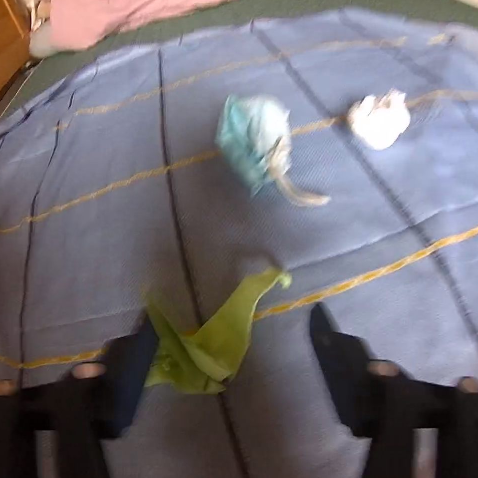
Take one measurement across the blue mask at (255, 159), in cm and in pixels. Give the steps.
True size ≈ 5.3 cm
Edges: (233, 170), (291, 143)
Size in the image = √((291 − 233)² + (170 − 143)²) = 64 px
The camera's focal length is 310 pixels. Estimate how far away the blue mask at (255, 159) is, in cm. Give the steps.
Depth = focal length × true size / size in the image = 310 × 5.3 / 64 = 25.7 cm
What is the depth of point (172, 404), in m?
0.166
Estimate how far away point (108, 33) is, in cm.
58.0
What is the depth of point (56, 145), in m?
0.342
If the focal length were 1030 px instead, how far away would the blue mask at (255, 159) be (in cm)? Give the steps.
Depth = focal length × true size / size in the image = 1030 × 5.3 / 64 = 85.3 cm
